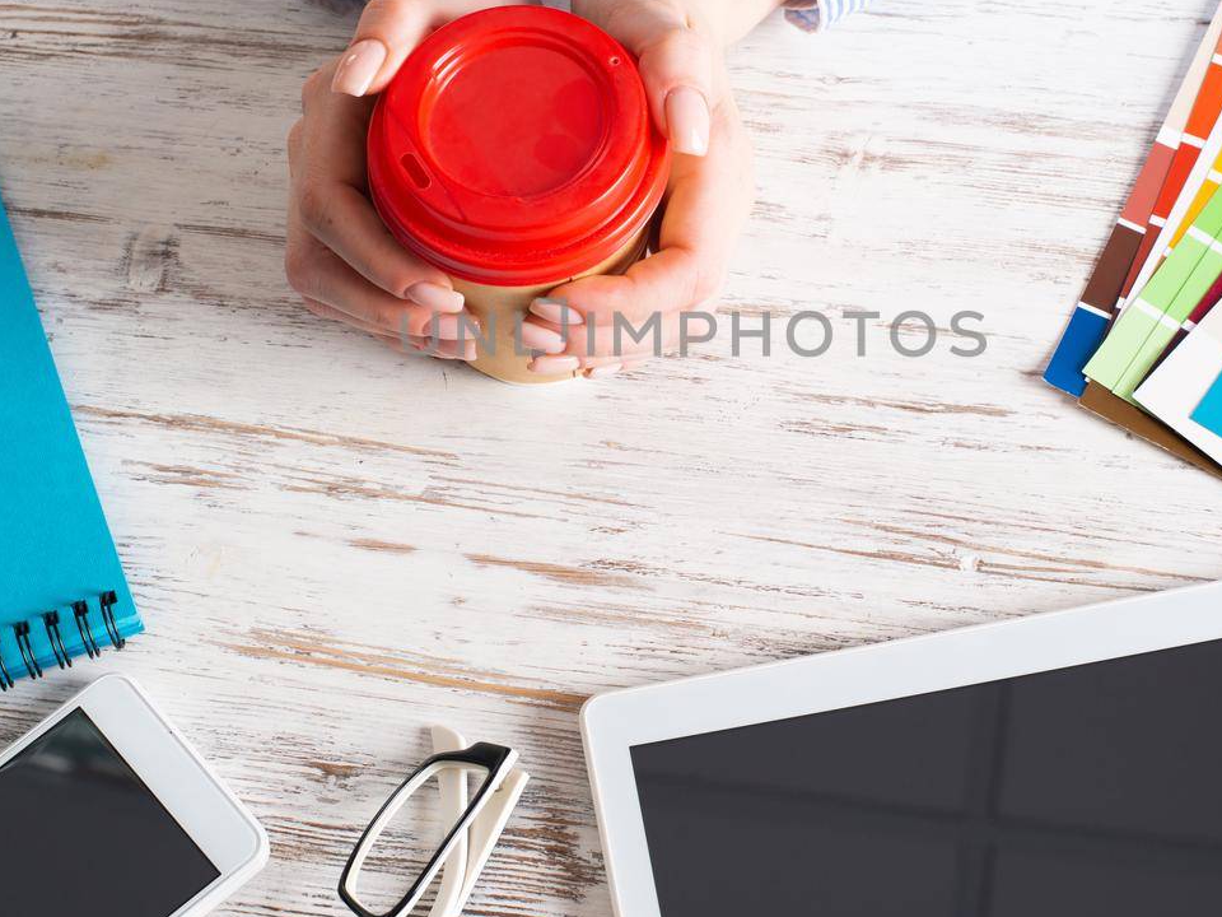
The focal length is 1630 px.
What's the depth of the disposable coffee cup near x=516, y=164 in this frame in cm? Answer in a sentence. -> It's roughly 39.3 centimeters from the lens.
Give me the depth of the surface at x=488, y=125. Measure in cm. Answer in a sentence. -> The camera is 39.6 centimeters from the surface at x=488, y=125.
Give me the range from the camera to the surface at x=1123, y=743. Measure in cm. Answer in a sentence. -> It's about 46.6 centimeters away.
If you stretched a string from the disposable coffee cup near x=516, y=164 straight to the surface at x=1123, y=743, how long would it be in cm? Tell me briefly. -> 24.1 centimeters
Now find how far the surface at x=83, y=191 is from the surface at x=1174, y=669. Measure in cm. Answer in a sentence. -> I get 37.1 centimeters.
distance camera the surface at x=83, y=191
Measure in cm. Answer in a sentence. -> I'd say 52.7 centimeters.
